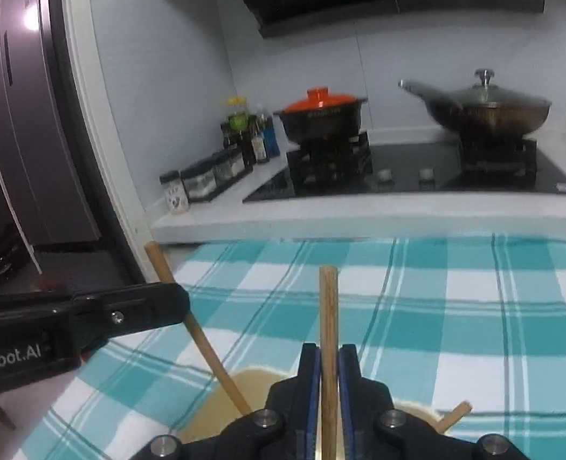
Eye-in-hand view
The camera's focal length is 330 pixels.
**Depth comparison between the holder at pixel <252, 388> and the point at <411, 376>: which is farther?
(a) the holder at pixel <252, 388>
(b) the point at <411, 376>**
b

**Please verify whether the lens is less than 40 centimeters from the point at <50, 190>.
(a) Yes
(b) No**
b

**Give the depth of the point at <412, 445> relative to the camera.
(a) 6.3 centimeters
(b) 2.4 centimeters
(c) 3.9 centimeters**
a

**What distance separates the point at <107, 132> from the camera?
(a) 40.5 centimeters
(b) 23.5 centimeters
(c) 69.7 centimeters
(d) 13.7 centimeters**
c

